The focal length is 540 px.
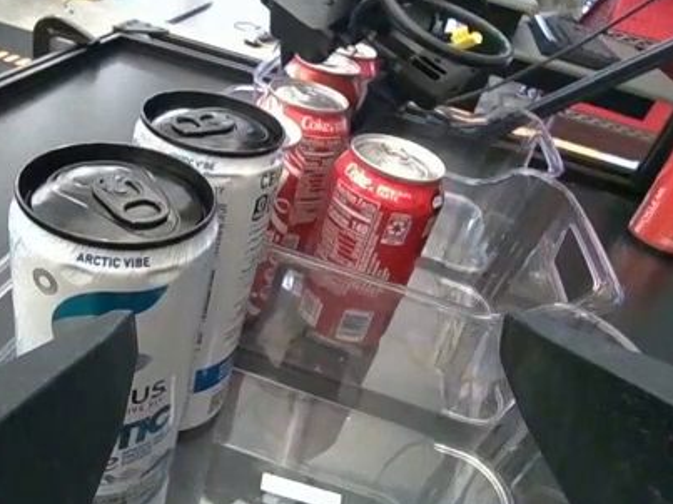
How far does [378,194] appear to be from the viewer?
0.947 ft

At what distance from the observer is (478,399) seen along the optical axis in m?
0.333

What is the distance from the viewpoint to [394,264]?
312 mm

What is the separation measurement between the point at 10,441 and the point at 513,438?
1.028ft

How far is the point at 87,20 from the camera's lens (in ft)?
10.741

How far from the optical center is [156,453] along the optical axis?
0.181 metres

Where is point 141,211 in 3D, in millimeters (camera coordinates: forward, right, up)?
(139, -52, 11)

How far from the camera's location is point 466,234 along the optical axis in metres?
0.464

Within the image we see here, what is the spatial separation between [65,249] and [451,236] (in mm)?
384

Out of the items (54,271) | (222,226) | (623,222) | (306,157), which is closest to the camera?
(54,271)

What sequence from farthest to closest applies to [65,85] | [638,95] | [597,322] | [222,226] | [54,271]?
[638,95] → [65,85] → [597,322] → [222,226] → [54,271]

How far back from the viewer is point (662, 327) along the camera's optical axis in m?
0.482

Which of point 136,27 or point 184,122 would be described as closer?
point 184,122

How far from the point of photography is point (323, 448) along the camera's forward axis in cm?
28.6

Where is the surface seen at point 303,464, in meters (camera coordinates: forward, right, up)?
(0.274, -0.017, -0.107)

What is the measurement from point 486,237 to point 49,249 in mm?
383

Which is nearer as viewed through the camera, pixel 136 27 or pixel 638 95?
pixel 136 27

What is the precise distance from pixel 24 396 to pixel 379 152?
25.7 centimetres

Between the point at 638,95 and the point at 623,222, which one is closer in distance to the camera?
the point at 623,222

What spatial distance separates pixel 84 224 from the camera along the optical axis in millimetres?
129

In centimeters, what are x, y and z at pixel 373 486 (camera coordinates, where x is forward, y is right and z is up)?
(27.7, 1.8, -11.8)

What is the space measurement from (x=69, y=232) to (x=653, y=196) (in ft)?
2.089

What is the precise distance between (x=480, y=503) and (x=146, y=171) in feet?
0.783
